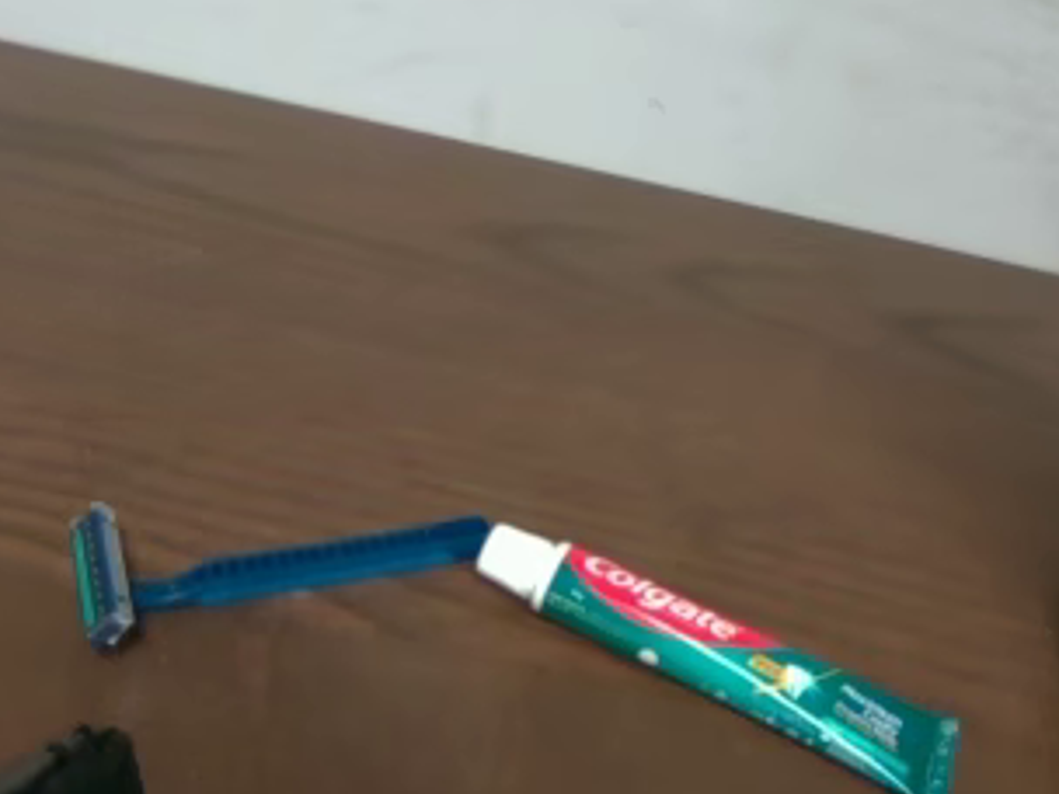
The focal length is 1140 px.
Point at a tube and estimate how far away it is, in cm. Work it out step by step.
Pixel: (893, 740)
Endpoints: (489, 538), (950, 769)
Span in pixels = √((950 - 489)² + (769 - 538)²) = 516 px
Actual span ≈ 14.5 cm
Depth = focal length × actual span / span in pixels = 1140 × 14.5 / 516 = 32.0 cm
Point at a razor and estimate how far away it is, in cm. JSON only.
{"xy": [287, 569], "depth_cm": 31.9}
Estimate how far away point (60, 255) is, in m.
0.433
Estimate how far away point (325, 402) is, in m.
0.396
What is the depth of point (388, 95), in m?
0.595
